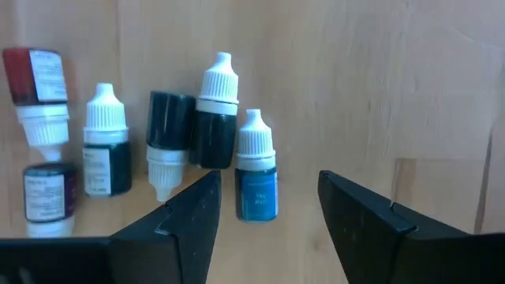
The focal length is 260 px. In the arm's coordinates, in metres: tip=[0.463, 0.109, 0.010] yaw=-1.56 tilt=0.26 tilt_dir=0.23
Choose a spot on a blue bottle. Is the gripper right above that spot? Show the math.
Blue bottle: at (256, 196)
Spot straight below the gripper: (276, 185)
Gap right in the image ≈ -0.008 m
Gap up in the image ≈ -0.004 m
Image right, in the arm's axes = (cos(yaw), sin(yaw)) = (cos(-1.56), sin(-1.56)) = (0.011, -1.000)
Image up, in the arm's axes = (-sin(yaw), cos(yaw)) = (1.000, 0.011)
Move = gap right * image right + gap up * image up = -0.008 * (0.011, -1.000) + (-0.004) * (1.000, 0.011) = (-0.004, 0.008) m
Goal = tip + move = (0.463, 0.109) + (-0.004, 0.008) = (0.459, 0.117) m
Length of the move = sqrt((-0.004)^2 + 0.008^2) = 0.009 m
Lined up (within 0.02 m)? 0.009 < 0.02, so yes
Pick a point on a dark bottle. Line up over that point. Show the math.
Dark bottle: at (215, 125)
Spot straight below the gripper: (276, 185)
Gap right in the image ≈ -0.025 m
Gap up in the image ≈ 0.025 m
Image right, in the arm's axes = (cos(yaw), sin(yaw)) = (cos(-1.56), sin(-1.56)) = (0.011, -1.000)
Image up, in the arm's axes = (-sin(yaw), cos(yaw)) = (1.000, 0.011)
Move = gap right * image right + gap up * image up = -0.025 * (0.011, -1.000) + 0.025 * (1.000, 0.011) = (0.025, 0.025) m
Goal = tip + move = (0.463, 0.109) + (0.025, 0.025) = (0.488, 0.134) m
Length of the move = sqrt(0.025^2 + 0.025^2) = 0.035 m
Lined up to begin with (within 0.02 m)? 0.035 >= 0.02, so no
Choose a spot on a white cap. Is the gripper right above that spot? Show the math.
White cap: at (106, 128)
Spot straight below the gripper: (276, 185)
Gap right in the image ≈ -0.069 m
Gap up in the image ≈ 0.024 m
Image right, in the arm's axes = (cos(yaw), sin(yaw)) = (cos(-1.56), sin(-1.56)) = (0.011, -1.000)
Image up, in the arm's axes = (-sin(yaw), cos(yaw)) = (1.000, 0.011)
Move = gap right * image right + gap up * image up = -0.069 * (0.011, -1.000) + 0.024 * (1.000, 0.011) = (0.023, 0.069) m
Goal = tip + move = (0.463, 0.109) + (0.023, 0.069) = (0.486, 0.178) m
Length of the move = sqrt(0.023^2 + 0.069^2) = 0.073 m
Lined up (within 0.02 m)? 0.073 >= 0.02, so no
